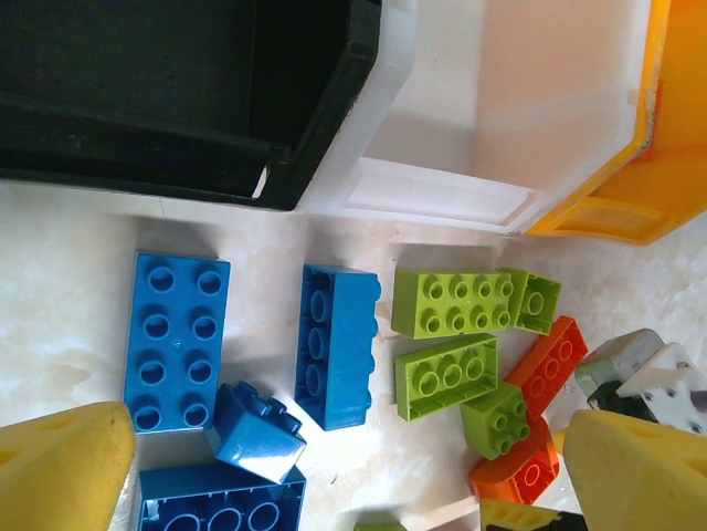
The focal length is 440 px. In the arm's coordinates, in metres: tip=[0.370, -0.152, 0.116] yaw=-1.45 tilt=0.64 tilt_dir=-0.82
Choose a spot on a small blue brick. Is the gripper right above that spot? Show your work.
Small blue brick: pixel (254, 437)
Going straight down, the gripper lands at: (223, 332)
Offset right in the picture ~ 0.002 m
Offset up in the picture ~ -0.033 m
Picture right, in the arm's axes = (cos(yaw), sin(yaw)) = (cos(-1.45), sin(-1.45)) = (0.121, -0.993)
Picture up, in the arm's axes = (-sin(yaw), cos(yaw)) = (0.993, 0.121)
Move = offset right * picture right + offset up * picture up = 0.002 * (0.121, -0.993) + (-0.033) * (0.993, 0.121) = (-0.033, -0.006) m
Target = tip + move = (0.370, -0.152) + (-0.033, -0.006) = (0.337, -0.158) m
Length of the move = sqrt((-0.033)**2 + (-0.006)**2) = 0.034 m
Lined up (within 0.02 m)? 0.034 >= 0.02, so no
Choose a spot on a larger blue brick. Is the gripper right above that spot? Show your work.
Larger blue brick: pixel (180, 293)
Going straight down, the gripper lands at: (223, 332)
Offset right in the picture ~ -0.020 m
Offset up in the picture ~ 0.021 m
Picture right, in the arm's axes = (cos(yaw), sin(yaw)) = (cos(-1.45), sin(-1.45)) = (0.121, -0.993)
Picture up, in the arm's axes = (-sin(yaw), cos(yaw)) = (0.993, 0.121)
Move = offset right * picture right + offset up * picture up = -0.020 * (0.121, -0.993) + 0.021 * (0.993, 0.121) = (0.018, 0.022) m
Target = tip + move = (0.370, -0.152) + (0.018, 0.022) = (0.388, -0.130) m
Length of the move = sqrt(0.018**2 + 0.022**2) = 0.028 m
Lined up (within 0.02 m)? 0.028 >= 0.02, so no
